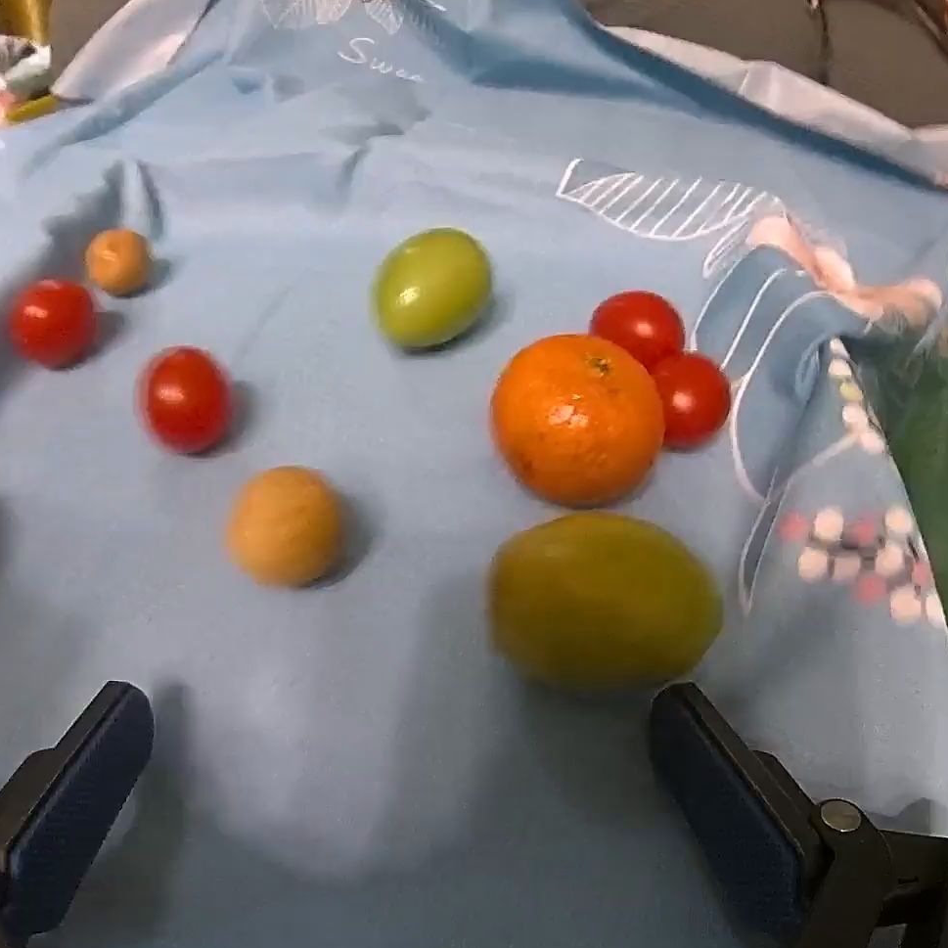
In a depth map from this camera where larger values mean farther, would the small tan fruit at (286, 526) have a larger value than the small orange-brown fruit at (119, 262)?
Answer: no
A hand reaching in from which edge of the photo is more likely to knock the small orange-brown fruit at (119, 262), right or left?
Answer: left
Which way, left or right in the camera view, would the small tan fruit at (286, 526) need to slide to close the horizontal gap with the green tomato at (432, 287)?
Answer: right
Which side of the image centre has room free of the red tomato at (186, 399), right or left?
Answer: right
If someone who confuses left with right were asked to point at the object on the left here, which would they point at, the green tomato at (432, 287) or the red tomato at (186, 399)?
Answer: the green tomato
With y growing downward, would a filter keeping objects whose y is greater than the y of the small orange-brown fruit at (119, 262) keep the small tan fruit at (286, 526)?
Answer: yes
